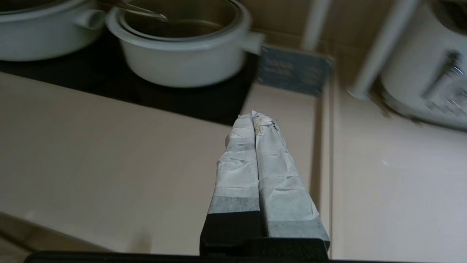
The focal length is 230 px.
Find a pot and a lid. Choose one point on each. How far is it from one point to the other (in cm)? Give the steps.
Pot: at (184, 52), depth ≈ 45.1 cm
Lid: at (201, 18), depth ≈ 61.9 cm
Difference in the image plane ≈ 15.0 cm
Depth difference = 61.9 − 45.1 = 16.8 cm
Distance = √(difference in the image plane² + depth difference²) = √(15.0² + 16.8²) = 22.5 cm
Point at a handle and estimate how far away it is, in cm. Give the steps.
Position in the image: (253, 40)
Opposite edges: (243, 38), (262, 45)
Apparent span = √((262 − 243)² + (45 − 38)²) = 20 px
Physical span ≈ 4.3 cm
Distance from the camera = focal length × physical span / apparent span = 230 × 4.3 / 20 = 49.5 cm
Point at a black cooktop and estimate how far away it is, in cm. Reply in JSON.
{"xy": [93, 71], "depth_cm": 54.5}
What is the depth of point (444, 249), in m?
0.313
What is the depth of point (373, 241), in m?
0.314
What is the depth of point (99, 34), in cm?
63.1
